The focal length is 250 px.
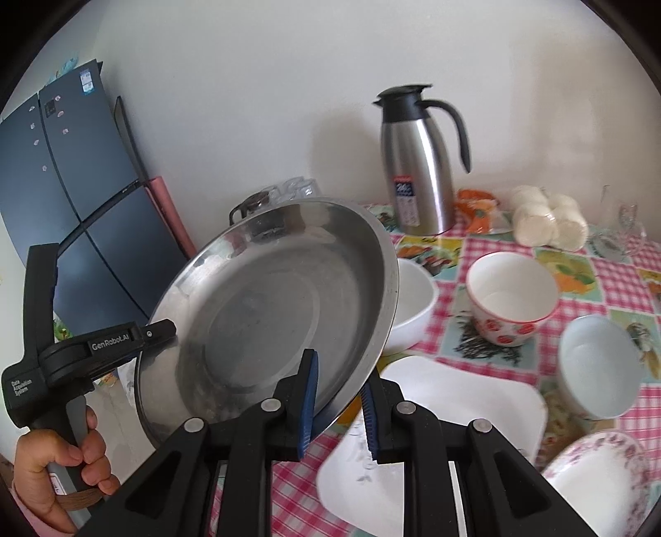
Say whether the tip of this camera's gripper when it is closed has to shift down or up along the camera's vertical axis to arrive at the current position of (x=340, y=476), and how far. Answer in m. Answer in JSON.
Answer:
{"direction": "down", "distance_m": 0.120}

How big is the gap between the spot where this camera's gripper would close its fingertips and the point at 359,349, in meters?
0.01

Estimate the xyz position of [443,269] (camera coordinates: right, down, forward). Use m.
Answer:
(0.163, -0.034, 0.360)

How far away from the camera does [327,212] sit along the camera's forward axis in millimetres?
200

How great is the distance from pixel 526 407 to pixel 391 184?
0.40 meters

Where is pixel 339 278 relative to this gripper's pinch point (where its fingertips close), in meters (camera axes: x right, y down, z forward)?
(0.002, -0.045, 0.049)

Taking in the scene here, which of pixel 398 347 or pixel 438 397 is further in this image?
pixel 398 347

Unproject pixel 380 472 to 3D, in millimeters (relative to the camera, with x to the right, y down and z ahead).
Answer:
(39, 159, 179)

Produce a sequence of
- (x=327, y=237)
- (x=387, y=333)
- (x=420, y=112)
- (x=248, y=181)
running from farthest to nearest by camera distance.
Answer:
(x=248, y=181), (x=420, y=112), (x=327, y=237), (x=387, y=333)

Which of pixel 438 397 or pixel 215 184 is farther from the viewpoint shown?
pixel 215 184

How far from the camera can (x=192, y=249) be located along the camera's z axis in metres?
1.46

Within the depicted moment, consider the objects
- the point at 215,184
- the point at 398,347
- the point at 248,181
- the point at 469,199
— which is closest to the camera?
the point at 398,347

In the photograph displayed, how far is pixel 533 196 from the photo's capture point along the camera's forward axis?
0.31 metres

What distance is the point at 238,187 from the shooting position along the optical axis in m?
0.87

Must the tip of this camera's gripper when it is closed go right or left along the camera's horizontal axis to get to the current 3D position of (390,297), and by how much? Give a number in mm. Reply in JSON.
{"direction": "right", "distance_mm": 25}

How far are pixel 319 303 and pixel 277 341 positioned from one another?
4.0cm

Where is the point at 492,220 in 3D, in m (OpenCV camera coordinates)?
(0.272, -0.122, 0.367)

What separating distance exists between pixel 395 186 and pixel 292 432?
42.7 centimetres

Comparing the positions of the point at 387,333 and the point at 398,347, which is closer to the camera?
the point at 387,333

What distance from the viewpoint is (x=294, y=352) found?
158mm

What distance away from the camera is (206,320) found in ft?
0.71

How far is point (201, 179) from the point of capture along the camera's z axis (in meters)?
0.96

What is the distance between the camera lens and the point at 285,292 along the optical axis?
196mm

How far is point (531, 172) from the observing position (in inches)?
14.64

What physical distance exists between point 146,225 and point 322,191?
1.09 m

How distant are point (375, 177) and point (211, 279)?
0.50 m

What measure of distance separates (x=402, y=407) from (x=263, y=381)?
10.6 cm
